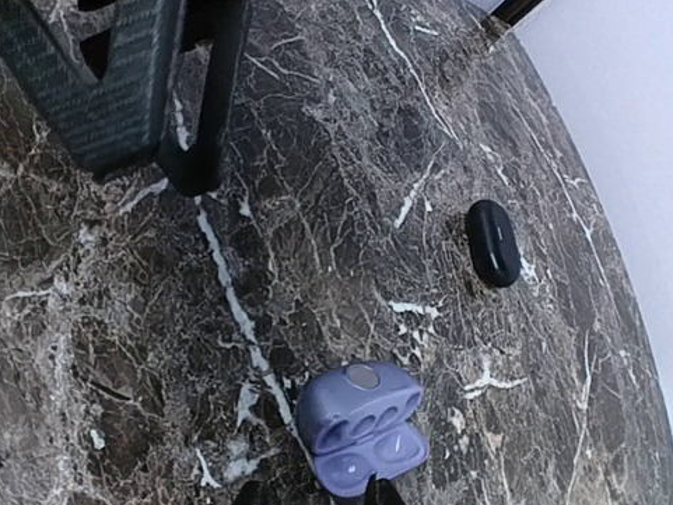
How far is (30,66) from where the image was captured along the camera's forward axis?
68mm

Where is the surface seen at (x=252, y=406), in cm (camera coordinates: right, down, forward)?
(-3.6, 6.7, 19.9)

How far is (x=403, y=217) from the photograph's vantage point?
0.31 meters

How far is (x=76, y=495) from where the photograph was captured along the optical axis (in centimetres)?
14.3

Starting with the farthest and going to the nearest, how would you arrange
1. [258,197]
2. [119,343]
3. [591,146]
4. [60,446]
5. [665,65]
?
[591,146] > [665,65] > [258,197] > [119,343] > [60,446]

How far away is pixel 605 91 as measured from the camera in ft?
1.83

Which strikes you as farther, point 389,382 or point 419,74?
point 419,74

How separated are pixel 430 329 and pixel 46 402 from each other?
0.681 feet

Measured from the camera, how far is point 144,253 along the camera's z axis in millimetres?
199

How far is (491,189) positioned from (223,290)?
261 millimetres

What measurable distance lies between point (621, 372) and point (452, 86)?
12.82 inches

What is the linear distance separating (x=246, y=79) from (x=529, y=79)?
1.477ft

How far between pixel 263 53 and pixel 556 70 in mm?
507

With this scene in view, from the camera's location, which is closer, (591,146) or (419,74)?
(419,74)

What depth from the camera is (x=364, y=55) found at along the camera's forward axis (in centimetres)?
36.5

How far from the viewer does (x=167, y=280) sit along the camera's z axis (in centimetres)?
20.1

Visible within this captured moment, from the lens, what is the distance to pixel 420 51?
0.42 m

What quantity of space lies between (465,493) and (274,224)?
0.605 ft

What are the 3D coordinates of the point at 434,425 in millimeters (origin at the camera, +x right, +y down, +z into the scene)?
(55, 96, 251)

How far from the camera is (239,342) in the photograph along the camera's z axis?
209mm

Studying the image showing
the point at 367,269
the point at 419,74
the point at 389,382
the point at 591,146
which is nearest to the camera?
the point at 389,382

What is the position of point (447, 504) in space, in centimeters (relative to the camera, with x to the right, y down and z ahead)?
(6.2, 13.7, 23.3)

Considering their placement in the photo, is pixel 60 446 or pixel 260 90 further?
pixel 260 90
